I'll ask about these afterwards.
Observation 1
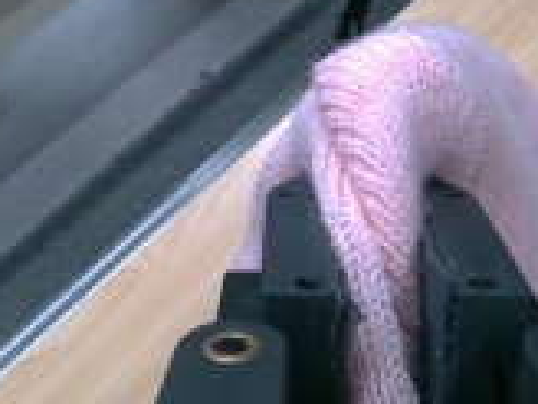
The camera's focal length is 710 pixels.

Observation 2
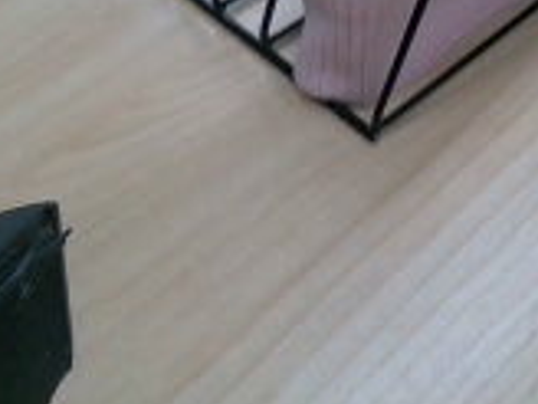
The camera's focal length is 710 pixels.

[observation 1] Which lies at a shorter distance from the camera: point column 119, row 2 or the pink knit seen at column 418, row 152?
Pretty sure it's the pink knit seen at column 418, row 152.

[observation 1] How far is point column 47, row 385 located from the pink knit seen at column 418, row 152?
Roughly 1.6 feet.

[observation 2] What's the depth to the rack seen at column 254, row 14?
1.0 feet.

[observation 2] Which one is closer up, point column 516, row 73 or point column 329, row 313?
Point column 329, row 313 is nearer.

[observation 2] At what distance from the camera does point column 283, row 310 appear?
Approximately 0.7 feet.

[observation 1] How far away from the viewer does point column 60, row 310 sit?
4.5 feet.

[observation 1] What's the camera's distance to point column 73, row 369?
I'd say 1.7 feet.

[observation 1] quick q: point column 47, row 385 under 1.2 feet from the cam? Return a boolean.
false

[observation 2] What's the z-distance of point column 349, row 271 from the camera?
That's 0.8 feet.

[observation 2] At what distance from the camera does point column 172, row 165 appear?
Its depth is about 0.9 feet.

